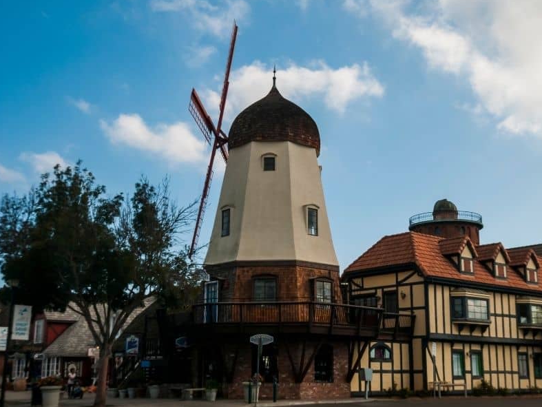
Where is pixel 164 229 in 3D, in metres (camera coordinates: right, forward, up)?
(-3.86, 23.70, -0.95)

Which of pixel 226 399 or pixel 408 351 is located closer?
pixel 226 399

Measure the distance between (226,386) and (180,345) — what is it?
3.38 meters

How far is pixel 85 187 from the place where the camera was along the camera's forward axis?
23158 mm

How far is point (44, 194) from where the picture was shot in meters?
23.3

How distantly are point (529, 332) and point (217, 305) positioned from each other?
56.8 feet

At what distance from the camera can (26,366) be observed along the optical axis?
41672 mm

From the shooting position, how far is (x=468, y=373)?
100 ft

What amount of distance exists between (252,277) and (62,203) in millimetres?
8377

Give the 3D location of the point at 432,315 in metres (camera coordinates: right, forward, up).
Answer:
(7.33, 29.48, -5.05)

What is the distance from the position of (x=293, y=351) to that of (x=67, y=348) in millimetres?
17769

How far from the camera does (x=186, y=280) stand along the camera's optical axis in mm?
23494

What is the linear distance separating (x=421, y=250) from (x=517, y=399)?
25.7 ft

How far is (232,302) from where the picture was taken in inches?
994

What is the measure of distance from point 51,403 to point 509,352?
72.9 feet

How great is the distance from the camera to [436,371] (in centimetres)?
2914

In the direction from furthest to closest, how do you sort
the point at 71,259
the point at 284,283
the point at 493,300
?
the point at 493,300 → the point at 284,283 → the point at 71,259

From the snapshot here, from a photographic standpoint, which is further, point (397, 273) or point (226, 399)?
point (397, 273)

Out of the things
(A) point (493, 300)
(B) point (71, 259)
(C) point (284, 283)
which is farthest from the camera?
(A) point (493, 300)

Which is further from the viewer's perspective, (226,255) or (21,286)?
(226,255)

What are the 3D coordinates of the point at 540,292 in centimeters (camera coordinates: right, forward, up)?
(1439, 3478, -475)

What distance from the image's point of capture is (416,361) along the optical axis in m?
29.5

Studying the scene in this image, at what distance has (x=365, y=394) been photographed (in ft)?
89.7
